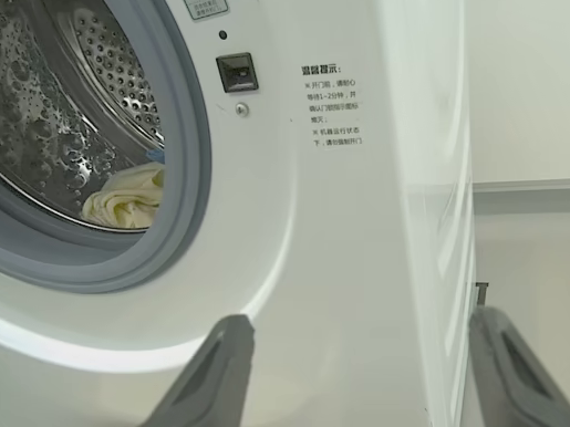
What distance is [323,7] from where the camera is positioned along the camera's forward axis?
27.9 cm

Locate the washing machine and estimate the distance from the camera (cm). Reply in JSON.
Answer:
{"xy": [364, 226], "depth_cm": 33.7}

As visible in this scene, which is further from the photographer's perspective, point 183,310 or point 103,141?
point 103,141

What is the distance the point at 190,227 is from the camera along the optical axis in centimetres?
40.9

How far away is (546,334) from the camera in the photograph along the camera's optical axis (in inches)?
27.80

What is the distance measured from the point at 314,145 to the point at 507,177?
0.732m

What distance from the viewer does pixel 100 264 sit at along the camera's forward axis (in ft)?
1.553

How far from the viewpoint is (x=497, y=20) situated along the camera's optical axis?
0.827 meters

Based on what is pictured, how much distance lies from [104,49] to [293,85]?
51.1cm

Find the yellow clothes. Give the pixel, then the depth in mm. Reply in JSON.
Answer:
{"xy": [126, 195], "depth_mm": 598}

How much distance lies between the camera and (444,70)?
1.460 feet

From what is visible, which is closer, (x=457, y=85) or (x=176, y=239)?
(x=176, y=239)

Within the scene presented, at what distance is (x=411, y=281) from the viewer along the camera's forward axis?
345 mm

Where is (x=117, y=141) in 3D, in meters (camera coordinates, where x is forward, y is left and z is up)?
(0.753, 0.213, 0.091)

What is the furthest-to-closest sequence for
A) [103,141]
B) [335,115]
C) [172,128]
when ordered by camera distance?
[103,141] → [172,128] → [335,115]

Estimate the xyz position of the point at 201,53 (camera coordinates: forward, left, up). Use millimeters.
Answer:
(336, 47, 92)

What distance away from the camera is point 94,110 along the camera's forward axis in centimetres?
75.7

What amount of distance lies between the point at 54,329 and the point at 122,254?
13.8 cm

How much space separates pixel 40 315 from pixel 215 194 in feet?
0.834
